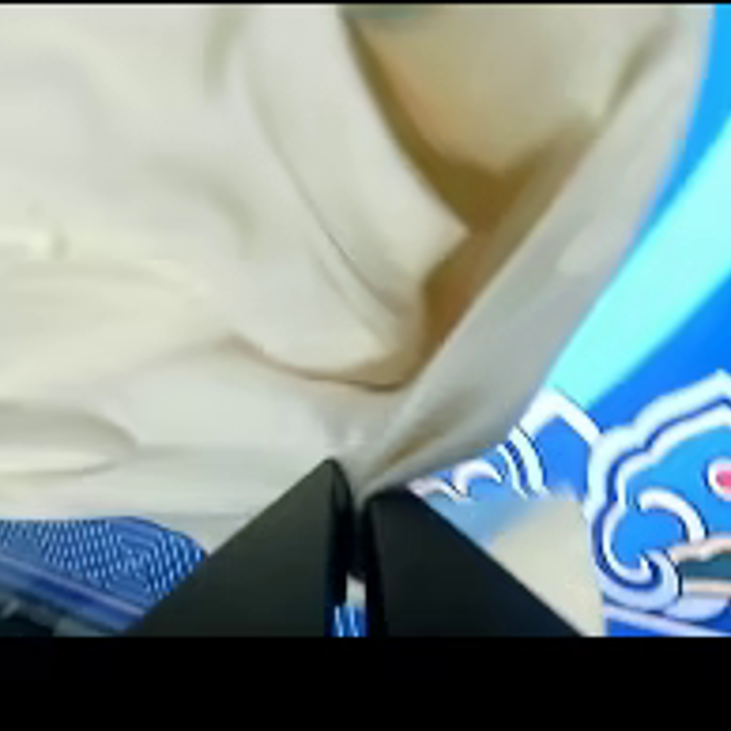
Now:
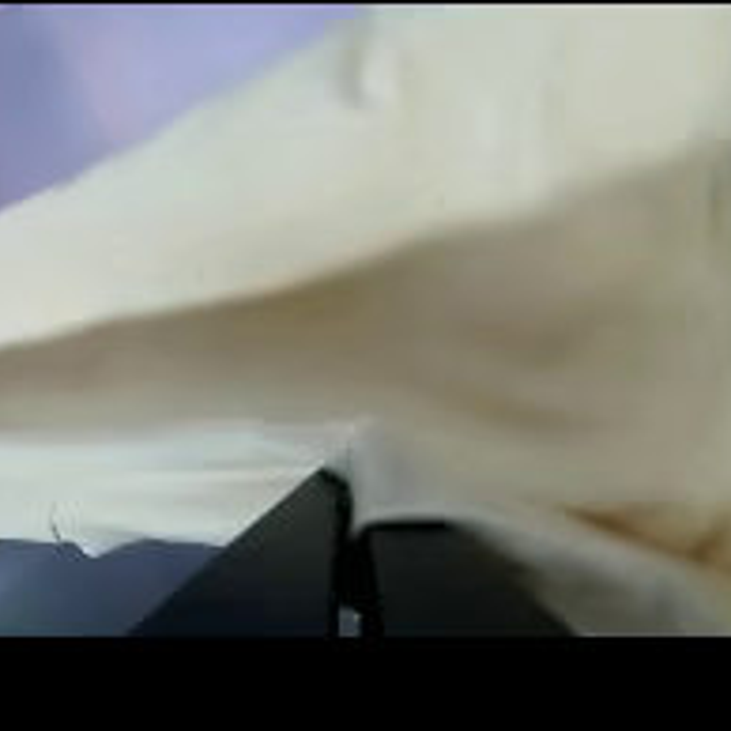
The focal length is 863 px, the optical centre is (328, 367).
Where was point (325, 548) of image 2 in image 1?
on the gripper
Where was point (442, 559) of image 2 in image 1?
on the gripper
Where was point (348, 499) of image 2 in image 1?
on the gripper
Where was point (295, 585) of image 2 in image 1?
on the gripper
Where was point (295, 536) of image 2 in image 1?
on the gripper
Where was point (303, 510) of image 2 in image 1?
on the gripper
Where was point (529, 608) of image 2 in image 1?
on the gripper
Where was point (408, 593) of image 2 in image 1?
on the gripper
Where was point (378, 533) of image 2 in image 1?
on the gripper
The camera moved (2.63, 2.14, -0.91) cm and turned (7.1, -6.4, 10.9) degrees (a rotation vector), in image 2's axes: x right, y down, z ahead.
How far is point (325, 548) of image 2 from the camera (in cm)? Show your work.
Match in image 1: it moves with the camera, so can't triangulate
Depth ~ 12.4 cm
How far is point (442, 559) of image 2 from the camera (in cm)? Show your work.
Match in image 1: it moves with the camera, so can't triangulate
Depth ~ 11.8 cm
